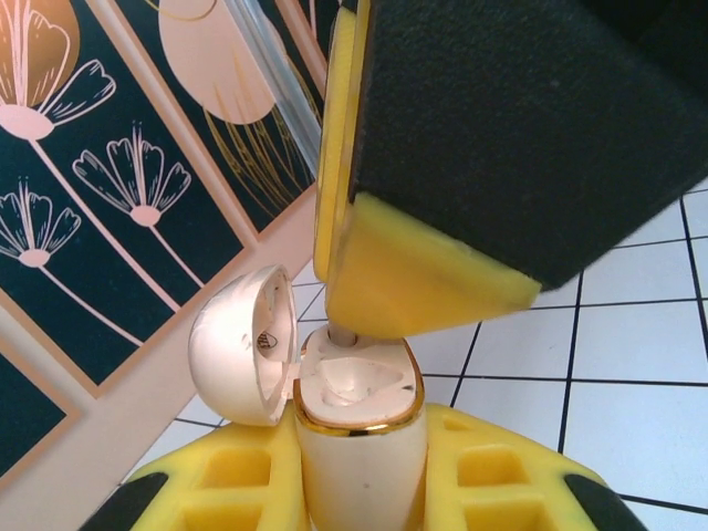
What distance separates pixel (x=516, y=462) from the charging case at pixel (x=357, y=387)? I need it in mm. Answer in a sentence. Measured in 3D, the distance from pixel (x=516, y=462) to the charging case at pixel (x=357, y=387) is 28 mm.
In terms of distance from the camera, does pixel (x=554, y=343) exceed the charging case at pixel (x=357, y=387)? yes
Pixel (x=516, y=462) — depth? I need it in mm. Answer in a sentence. As far as I can tell, pixel (x=516, y=462) is 67 mm from the camera.
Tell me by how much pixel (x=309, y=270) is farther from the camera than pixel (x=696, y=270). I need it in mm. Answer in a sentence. Relative to pixel (x=696, y=270), pixel (x=309, y=270) is further back by 418 mm.
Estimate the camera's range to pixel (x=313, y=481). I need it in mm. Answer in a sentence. The range from the camera to pixel (x=313, y=481) is 67 mm.
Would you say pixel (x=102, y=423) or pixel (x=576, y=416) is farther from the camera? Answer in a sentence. Of pixel (x=102, y=423) and pixel (x=576, y=416), the camera is farther from pixel (x=102, y=423).
